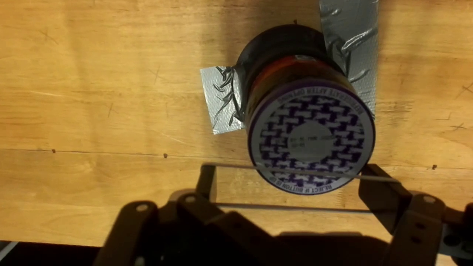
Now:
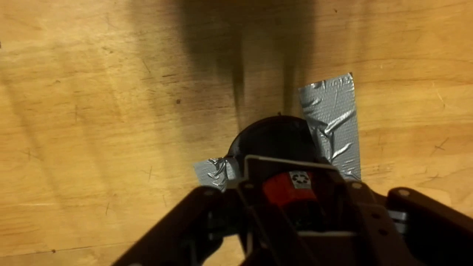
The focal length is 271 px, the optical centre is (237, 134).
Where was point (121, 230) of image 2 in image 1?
[120, 138]
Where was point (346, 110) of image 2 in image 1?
[367, 27]
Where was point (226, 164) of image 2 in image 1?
[233, 74]
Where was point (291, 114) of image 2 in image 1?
[307, 24]
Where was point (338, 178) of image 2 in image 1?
on the gripper
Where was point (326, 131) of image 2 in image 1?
[342, 49]
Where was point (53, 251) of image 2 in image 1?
[53, 151]
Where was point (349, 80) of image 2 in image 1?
out of view
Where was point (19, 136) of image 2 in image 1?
[40, 13]
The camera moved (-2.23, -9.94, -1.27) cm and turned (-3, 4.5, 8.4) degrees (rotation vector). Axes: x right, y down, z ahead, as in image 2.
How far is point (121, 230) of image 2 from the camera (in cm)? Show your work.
In image 1: (120, 138)
Lens distortion: small
Without the rotation = (120, 138) rotated by (3, -4.5, -8.4) degrees = (95, 143)
Disparity in y = 143 − 230 = -87 px
Pixels from centre = 143 − 134 = 9 px
Depth = (focal length × move down − pixels from centre × move ahead) ÷ disparity = (271 × (-9.94) − 9 × (-1.27)) ÷ (-87) = (-2693.74 − (-11.43)) ÷ (-87) = -2682.31 ÷ (-87) = 30.8 cm
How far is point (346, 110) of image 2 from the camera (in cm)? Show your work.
In image 1: (367, 27)
Lens distortion: small
Without the rotation = (367, 27) rotated by (3, -4.5, -8.4) degrees = (327, -2)
Disparity in y = -2 − 110 = -112 px
Pixels from centre = -2 − 134 = -136 px
Depth = (focal length × move down − pixels from centre × move ahead) ÷ disparity = (271 × (-9.94) − (-136) × (-1.27)) ÷ (-112) = (-2693.74 − 172.72) ÷ (-112) = -2866.46 ÷ (-112) = 25.6 cm
